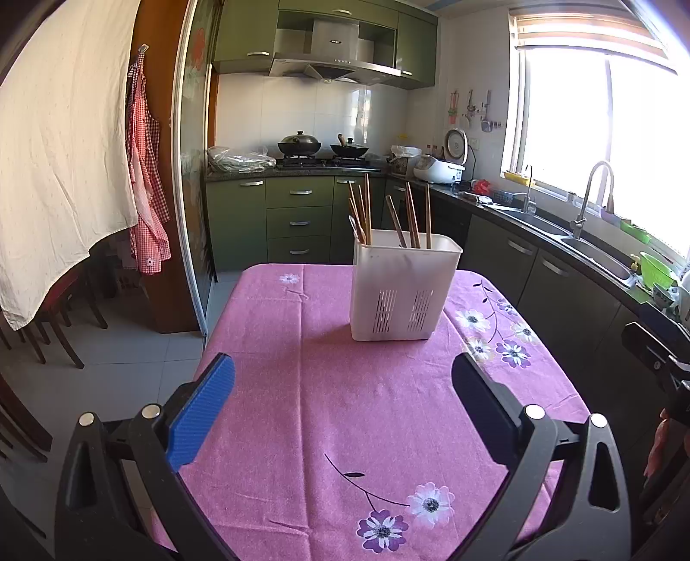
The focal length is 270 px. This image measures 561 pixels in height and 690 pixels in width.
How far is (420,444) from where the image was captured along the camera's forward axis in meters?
0.25

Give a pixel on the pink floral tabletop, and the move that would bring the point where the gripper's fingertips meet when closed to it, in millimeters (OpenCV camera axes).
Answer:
[302,410], offset (-47, 117, 157)

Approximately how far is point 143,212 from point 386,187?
1589 millimetres

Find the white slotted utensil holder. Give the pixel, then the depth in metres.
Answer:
(403, 287), 0.350 metres

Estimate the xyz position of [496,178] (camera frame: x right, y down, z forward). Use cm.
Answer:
(104.5, -70.7, 148.2)

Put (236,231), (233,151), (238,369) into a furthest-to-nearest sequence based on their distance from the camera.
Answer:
1. (236,231)
2. (233,151)
3. (238,369)

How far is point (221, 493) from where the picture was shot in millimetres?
179

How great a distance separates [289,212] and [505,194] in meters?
1.39

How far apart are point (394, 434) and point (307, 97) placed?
7.724ft

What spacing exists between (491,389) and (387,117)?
2.60 metres

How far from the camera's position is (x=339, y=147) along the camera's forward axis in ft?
6.06

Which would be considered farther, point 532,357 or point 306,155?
point 306,155

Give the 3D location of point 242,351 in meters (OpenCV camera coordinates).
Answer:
(-0.147, 0.101, 0.360)

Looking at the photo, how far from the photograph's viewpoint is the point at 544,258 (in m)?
0.78

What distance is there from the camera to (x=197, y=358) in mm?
1206

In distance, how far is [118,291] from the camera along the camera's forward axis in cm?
154.0

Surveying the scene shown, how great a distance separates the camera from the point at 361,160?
6.488 feet

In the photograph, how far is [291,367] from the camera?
34.5 centimetres
